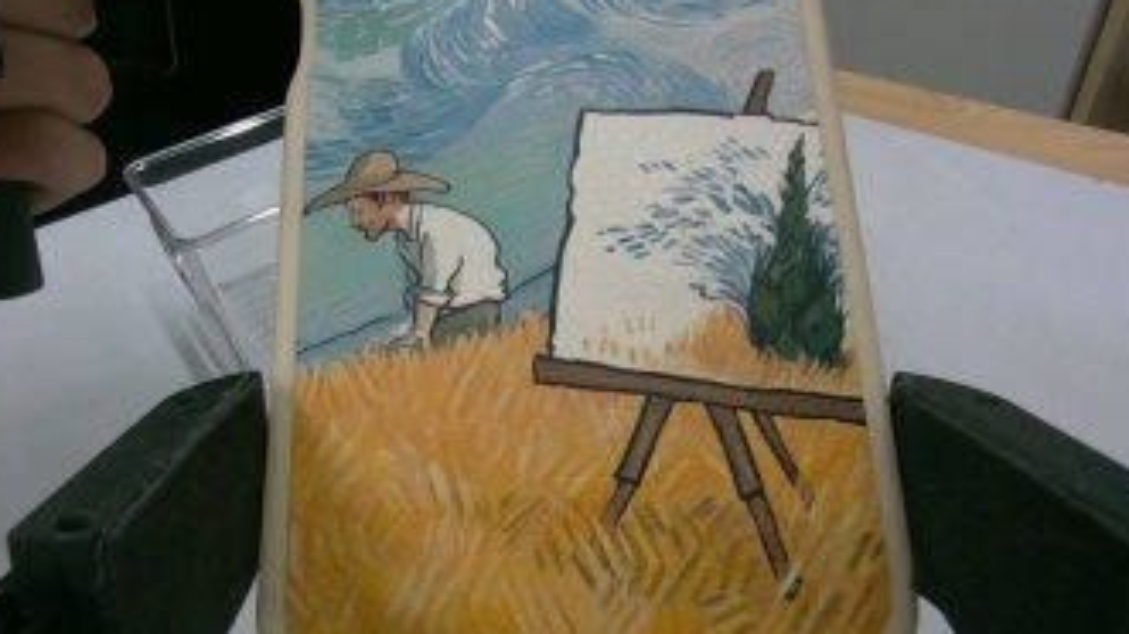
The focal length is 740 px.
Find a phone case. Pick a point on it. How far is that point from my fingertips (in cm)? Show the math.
Where the fingertips would meet: pixel (568, 407), depth ≈ 11.2 cm
Phone case: pixel (584, 550), depth ≈ 8.4 cm
Forward = object depth - fingertip depth = 8.4 - 11.2 = -2.8 cm
Right of the fingertips ≈ 0.0 cm
Down from the fingertips ≈ 1.5 cm
Distance = √(forward² + right² + down²) = √((-2.8)² + 0.0² + 1.5²) = 3.2 cm
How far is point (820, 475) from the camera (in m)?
0.085
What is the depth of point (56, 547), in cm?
5.8
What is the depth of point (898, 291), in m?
0.299
